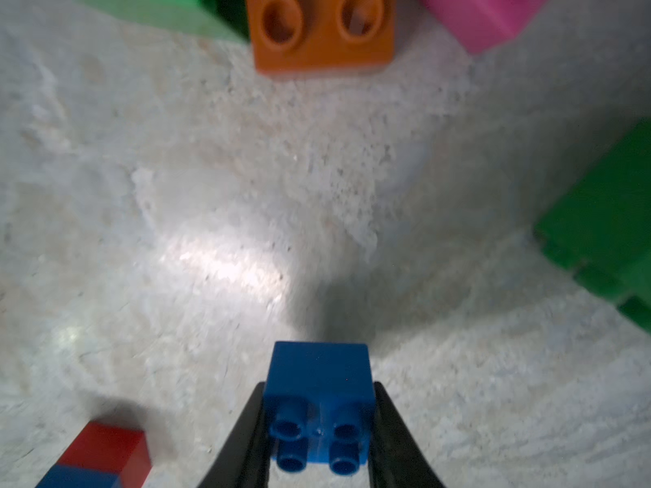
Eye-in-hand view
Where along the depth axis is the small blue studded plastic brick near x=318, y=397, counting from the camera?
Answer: It's 7.9 centimetres away.
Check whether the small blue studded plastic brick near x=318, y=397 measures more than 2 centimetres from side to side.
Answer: yep
